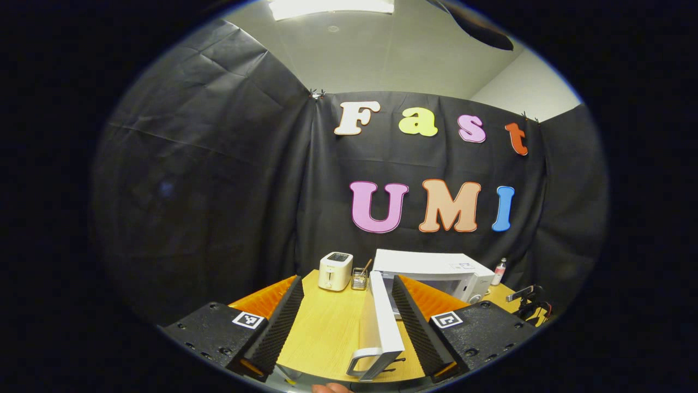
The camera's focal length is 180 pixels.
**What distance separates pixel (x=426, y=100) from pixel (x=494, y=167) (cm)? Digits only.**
63.7

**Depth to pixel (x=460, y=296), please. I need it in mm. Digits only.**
392

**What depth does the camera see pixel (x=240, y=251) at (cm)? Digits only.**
58.1

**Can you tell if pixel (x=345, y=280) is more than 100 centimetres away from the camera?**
no

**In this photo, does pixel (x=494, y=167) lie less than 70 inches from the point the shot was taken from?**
yes

